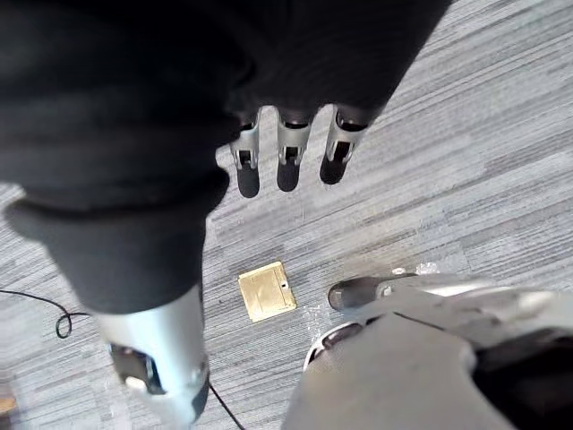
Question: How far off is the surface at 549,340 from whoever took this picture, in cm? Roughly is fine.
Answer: The depth is 11 cm.

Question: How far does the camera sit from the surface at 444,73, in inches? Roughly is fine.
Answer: Roughly 23 in from the viewpoint.

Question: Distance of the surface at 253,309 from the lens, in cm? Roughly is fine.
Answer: 63 cm or so.

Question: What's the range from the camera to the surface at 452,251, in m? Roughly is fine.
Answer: Estimated at 0.57 m.

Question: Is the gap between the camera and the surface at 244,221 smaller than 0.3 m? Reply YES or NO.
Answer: NO

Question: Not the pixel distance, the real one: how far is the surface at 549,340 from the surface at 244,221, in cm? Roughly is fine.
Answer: I'd say 58 cm.

